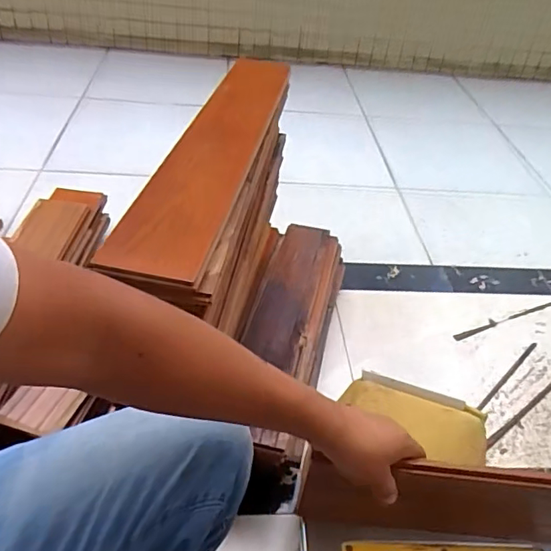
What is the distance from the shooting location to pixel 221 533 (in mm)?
530

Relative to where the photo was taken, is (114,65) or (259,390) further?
(114,65)

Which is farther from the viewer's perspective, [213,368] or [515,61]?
[515,61]

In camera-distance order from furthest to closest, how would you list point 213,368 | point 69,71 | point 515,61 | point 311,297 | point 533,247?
point 515,61
point 69,71
point 533,247
point 311,297
point 213,368

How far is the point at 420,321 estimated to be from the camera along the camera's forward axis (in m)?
1.265

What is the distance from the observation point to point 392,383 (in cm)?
81.5

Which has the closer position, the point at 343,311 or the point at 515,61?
the point at 343,311

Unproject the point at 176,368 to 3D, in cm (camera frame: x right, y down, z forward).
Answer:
(-7.6, 7.1, 40.0)

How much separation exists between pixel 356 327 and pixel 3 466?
0.883 meters

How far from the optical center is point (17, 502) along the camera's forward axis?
0.452m

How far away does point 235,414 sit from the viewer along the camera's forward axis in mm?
454

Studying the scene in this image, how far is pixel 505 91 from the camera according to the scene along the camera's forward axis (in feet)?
7.550

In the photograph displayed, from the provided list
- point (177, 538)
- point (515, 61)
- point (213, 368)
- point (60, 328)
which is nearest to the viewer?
point (60, 328)

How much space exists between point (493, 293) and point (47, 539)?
120.6cm

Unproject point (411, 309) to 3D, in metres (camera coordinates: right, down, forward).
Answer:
(0.339, 0.086, 1.294)

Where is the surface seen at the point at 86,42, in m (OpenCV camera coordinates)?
(-0.889, -1.096, 2.446)

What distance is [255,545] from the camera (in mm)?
847

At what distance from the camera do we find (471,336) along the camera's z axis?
4.050ft

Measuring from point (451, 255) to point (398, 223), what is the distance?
0.198m

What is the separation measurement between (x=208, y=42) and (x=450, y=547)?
7.738 feet

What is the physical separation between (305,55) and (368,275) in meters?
1.397

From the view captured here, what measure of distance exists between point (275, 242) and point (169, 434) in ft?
2.899

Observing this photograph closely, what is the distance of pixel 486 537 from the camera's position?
0.611 meters
